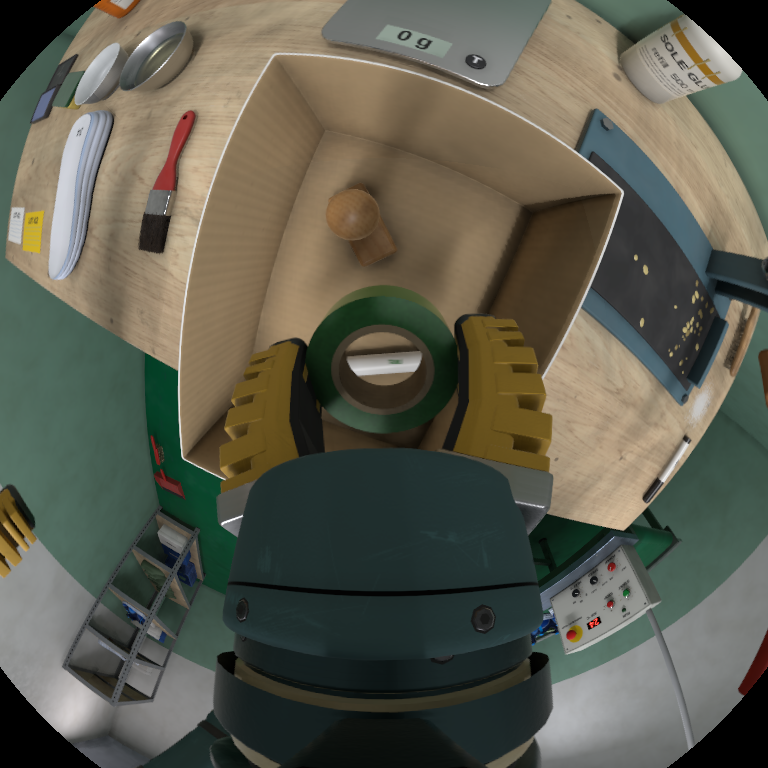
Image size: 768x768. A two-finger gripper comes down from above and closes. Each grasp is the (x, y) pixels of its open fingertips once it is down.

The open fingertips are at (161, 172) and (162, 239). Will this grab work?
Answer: No

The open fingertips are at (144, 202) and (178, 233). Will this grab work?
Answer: Yes

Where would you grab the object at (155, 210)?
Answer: [[148, 188], [185, 196]]

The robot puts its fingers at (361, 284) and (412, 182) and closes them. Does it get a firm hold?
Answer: No

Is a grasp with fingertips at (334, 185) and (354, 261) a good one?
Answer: Yes

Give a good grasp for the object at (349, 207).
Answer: [[328, 248], [387, 191]]

